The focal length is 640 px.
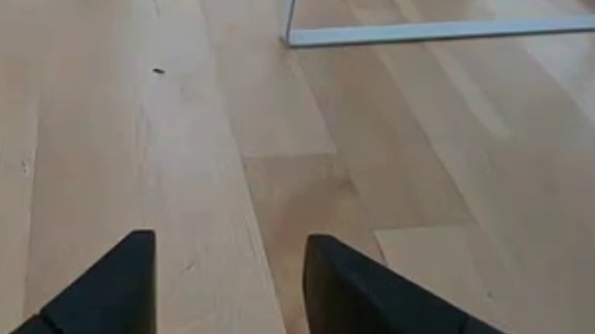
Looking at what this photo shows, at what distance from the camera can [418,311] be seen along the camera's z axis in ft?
0.265

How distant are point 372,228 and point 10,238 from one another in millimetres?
146

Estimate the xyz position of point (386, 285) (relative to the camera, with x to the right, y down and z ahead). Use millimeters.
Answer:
(11, 15, 88)

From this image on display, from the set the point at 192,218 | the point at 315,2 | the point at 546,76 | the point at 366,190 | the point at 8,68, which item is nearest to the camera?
the point at 192,218

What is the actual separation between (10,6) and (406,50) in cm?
23.3

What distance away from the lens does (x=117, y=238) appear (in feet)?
0.809

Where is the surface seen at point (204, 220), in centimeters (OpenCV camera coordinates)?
(-3.8, 2.2, 26.2)

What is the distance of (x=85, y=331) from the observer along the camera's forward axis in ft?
0.223

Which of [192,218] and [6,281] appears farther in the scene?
[192,218]

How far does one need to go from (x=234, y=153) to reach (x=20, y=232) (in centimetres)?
10.2

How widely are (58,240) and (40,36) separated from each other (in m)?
0.152

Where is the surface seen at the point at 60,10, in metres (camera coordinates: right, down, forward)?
(-0.140, -0.093, 0.363)

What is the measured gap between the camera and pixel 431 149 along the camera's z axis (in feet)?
1.056

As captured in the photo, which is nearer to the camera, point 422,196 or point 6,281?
point 6,281

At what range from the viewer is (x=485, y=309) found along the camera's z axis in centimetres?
25.6

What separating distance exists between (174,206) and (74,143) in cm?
6.0

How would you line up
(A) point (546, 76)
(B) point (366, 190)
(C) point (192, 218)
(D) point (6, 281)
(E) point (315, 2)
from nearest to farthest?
1. (D) point (6, 281)
2. (C) point (192, 218)
3. (B) point (366, 190)
4. (A) point (546, 76)
5. (E) point (315, 2)

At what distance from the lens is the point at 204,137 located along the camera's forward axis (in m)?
0.300

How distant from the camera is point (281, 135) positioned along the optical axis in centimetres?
31.1

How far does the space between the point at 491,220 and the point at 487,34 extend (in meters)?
0.161

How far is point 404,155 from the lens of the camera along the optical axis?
0.315m

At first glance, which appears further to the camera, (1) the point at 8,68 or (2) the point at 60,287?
(1) the point at 8,68

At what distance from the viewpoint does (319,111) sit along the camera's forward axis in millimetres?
329
